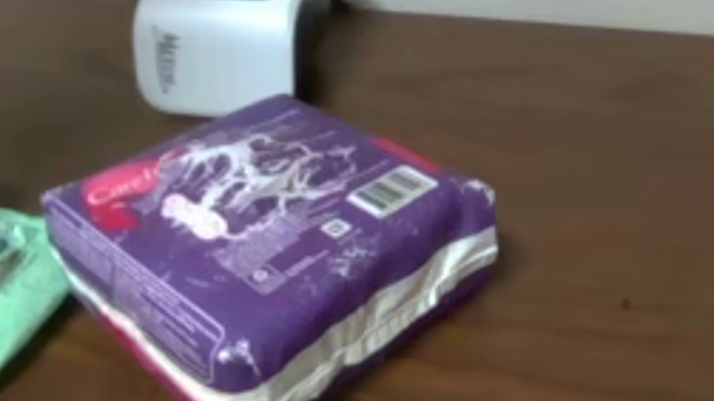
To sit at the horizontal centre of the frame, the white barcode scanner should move right.
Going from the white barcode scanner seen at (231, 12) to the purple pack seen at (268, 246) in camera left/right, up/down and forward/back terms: 5 centimetres right, 10 centimetres down and 16 centimetres back.
